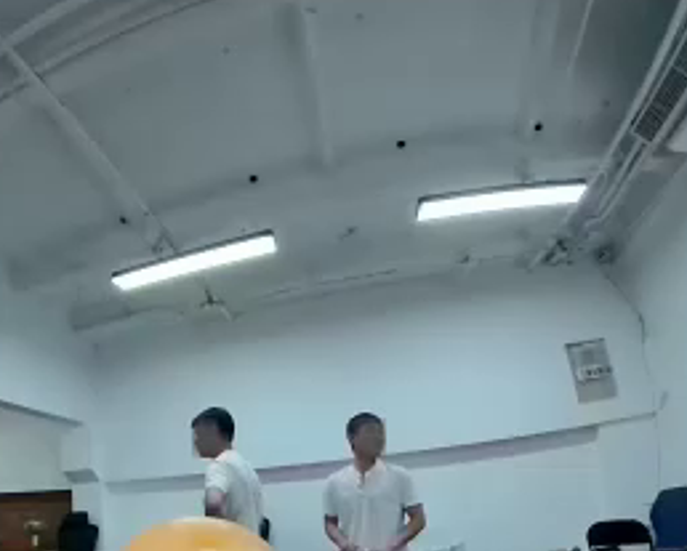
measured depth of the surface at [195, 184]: 320 cm
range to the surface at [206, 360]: 418 cm
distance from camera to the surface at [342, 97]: 293 cm
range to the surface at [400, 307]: 443 cm
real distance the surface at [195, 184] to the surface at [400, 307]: 236 cm
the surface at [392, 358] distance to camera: 419 cm
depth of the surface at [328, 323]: 436 cm
